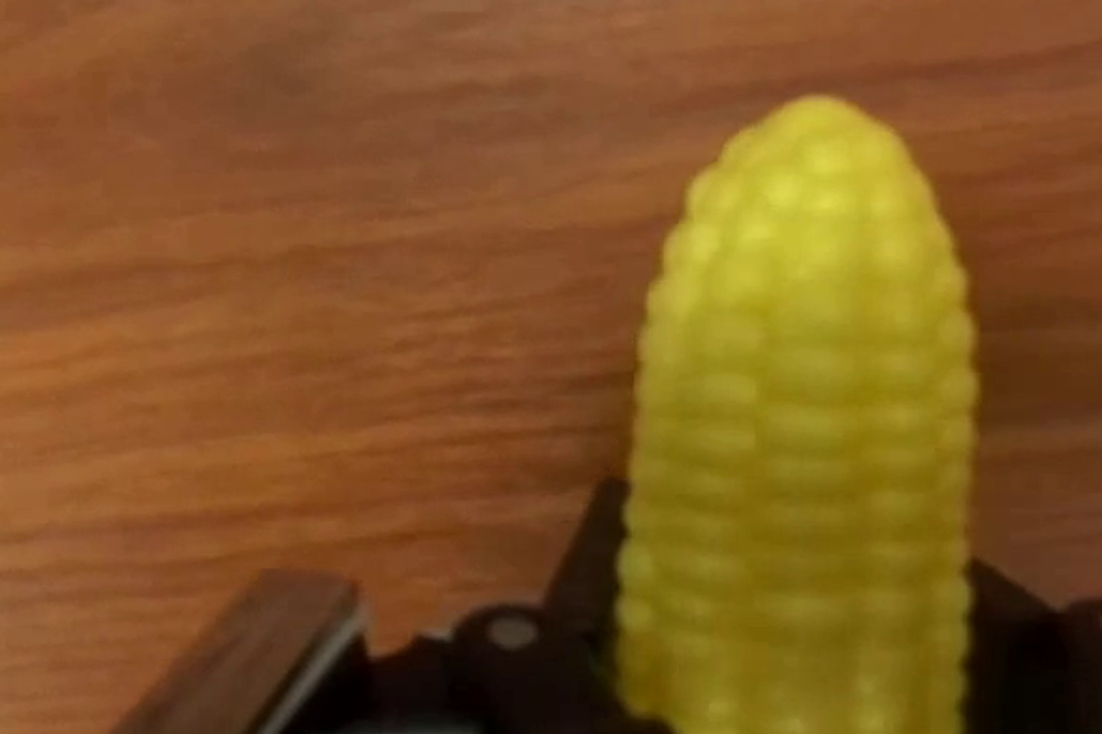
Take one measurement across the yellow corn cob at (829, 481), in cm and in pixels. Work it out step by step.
Real size ≈ 3.3 cm
Edge pixels: (631, 473), (967, 487)
Size in pixels = √((967 - 631)² + (487 - 473)²) = 336 px
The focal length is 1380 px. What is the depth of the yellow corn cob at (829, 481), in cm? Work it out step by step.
Depth = focal length · real size / size in pixels = 1380 · 3.3 / 336 = 13.6 cm
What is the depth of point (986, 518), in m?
0.169
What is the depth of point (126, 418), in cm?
18.9
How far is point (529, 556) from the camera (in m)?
0.182
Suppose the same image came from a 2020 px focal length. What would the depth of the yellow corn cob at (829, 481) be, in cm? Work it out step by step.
Depth = focal length · real size / size in pixels = 2020 · 3.3 / 336 = 19.8 cm
